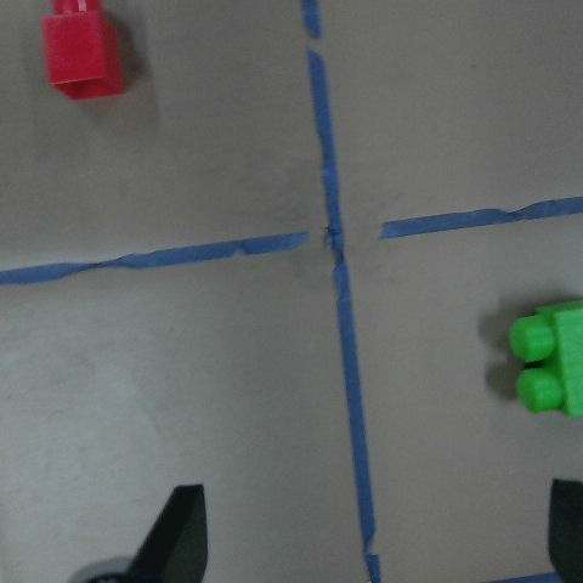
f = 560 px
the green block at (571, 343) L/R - Right
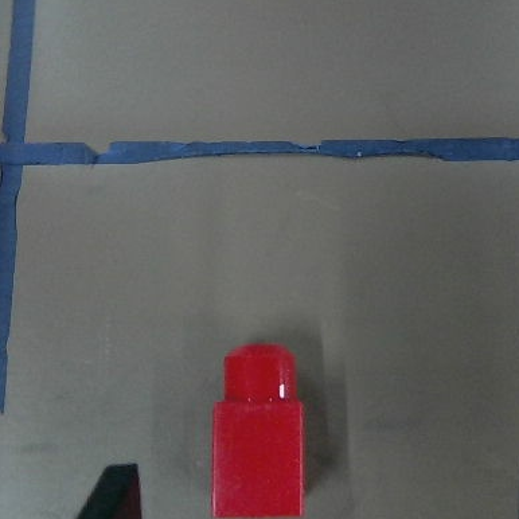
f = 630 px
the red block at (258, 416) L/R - Left
